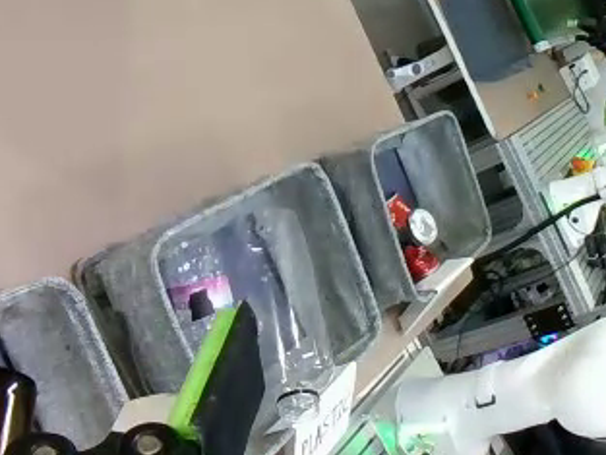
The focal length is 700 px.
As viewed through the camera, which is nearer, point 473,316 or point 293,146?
point 293,146

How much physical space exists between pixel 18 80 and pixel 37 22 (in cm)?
7.5

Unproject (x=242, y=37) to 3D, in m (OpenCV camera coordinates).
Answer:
(-0.085, -0.254, 0.924)

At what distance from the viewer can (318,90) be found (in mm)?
1020

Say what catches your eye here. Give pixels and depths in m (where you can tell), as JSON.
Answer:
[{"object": "basket", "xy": [452, 179], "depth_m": 1.113}, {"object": "red can", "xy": [401, 217]}]

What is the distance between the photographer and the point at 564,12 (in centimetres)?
227.4

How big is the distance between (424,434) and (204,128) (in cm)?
60.5

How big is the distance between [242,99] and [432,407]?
569 mm

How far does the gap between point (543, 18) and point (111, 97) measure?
5.608ft

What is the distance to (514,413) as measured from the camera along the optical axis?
1.01 meters

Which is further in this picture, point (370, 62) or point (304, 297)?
point (370, 62)

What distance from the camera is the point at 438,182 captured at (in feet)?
3.66

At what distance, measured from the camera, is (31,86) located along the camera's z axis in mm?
650

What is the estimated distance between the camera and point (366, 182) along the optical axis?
872mm

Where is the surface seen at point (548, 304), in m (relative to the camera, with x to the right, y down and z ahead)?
(0.853, 0.283, 2.350)

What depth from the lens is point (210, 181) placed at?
79.9 cm

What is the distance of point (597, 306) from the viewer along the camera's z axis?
2148 millimetres
